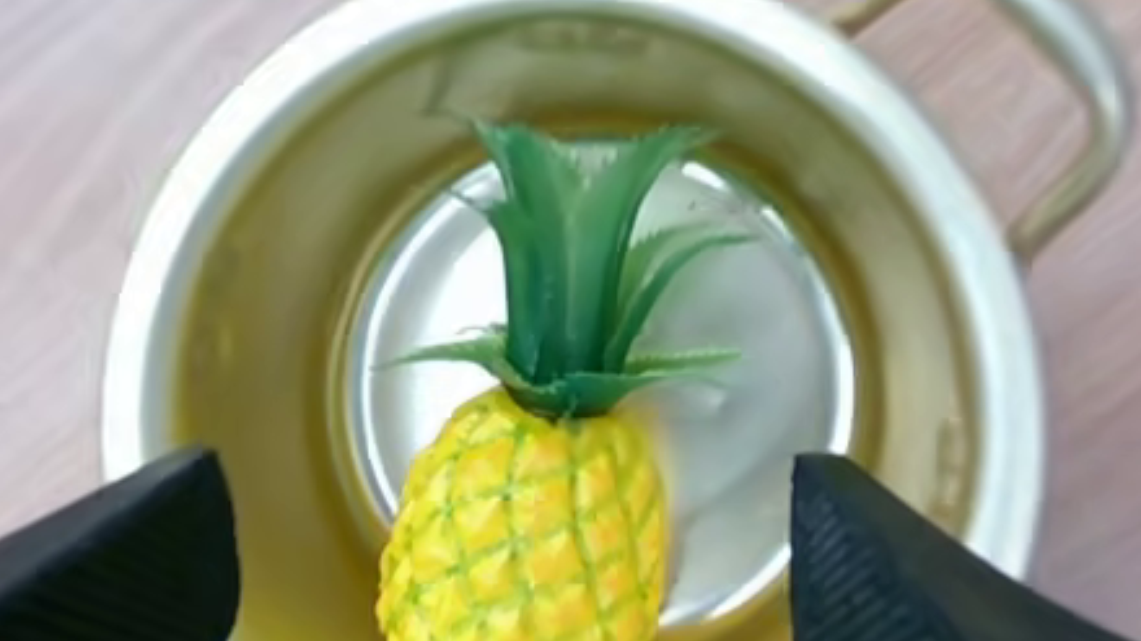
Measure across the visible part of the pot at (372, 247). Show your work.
True size ≈ 15.7 cm
Edge pixels: (107, 384), (1041, 384)
Apparent size = 1041 - 107 = 934 px
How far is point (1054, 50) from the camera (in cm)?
23.2
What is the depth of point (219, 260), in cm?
18.4
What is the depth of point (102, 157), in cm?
25.7
